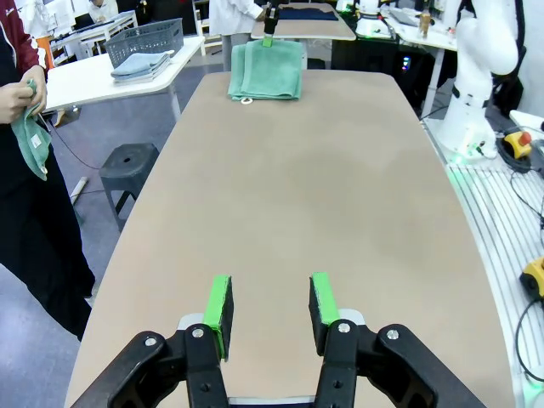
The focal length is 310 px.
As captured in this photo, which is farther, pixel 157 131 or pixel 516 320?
pixel 157 131

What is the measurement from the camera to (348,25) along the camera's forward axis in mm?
1690

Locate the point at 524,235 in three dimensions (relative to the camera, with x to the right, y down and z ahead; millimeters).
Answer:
(650, 67, 595)

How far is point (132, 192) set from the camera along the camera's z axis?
1375 millimetres

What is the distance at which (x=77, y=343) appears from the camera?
1170 millimetres

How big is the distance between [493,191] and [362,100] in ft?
1.471

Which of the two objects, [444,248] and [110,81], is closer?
[444,248]

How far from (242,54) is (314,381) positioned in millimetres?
758

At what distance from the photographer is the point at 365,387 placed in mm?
310

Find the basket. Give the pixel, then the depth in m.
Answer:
(144, 38), 1.020 m

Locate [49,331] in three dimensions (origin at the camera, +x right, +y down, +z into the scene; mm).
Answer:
(-1124, 618, 1198)

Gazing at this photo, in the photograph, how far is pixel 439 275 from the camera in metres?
0.403

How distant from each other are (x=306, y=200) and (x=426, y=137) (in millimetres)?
354

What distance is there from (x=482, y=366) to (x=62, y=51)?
496.2cm

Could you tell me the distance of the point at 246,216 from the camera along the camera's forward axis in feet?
1.635

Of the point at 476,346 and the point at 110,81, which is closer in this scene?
the point at 476,346

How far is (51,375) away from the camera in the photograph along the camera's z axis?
3.427 ft

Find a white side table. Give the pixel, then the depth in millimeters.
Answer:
[101,81], 1016 millimeters

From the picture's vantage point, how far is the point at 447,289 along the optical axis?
38.5 centimetres
